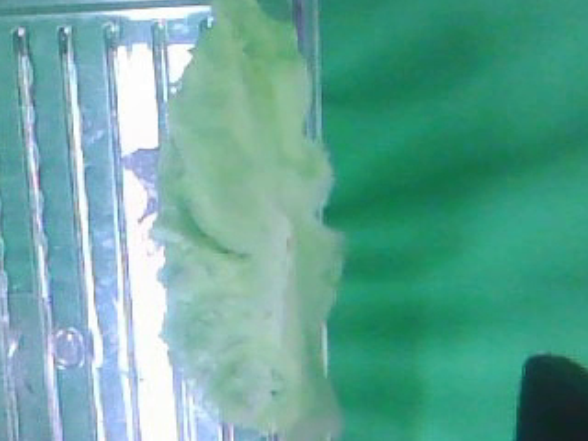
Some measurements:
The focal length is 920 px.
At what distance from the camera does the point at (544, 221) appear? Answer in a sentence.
The depth of the point at (544, 221) is 20 cm.
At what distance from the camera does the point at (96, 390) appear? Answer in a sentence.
The depth of the point at (96, 390) is 22 cm.
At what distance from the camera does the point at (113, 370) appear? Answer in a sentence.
The depth of the point at (113, 370) is 22 cm.
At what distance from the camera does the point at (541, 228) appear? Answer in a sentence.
The depth of the point at (541, 228) is 20 cm.
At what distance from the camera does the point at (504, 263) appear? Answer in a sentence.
The depth of the point at (504, 263) is 20 cm.
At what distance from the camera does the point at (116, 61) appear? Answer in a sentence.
The depth of the point at (116, 61) is 21 cm.
